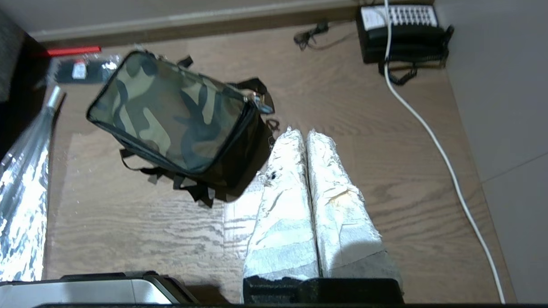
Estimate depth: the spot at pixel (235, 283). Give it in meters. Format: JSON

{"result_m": 0.636}

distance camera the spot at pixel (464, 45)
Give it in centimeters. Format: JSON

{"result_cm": 67.3}

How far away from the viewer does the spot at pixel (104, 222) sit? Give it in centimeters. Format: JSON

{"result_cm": 71.1}

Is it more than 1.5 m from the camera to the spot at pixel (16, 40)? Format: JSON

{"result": false}

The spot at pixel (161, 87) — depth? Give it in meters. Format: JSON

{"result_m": 0.613}

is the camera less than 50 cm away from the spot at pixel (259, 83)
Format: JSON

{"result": false}

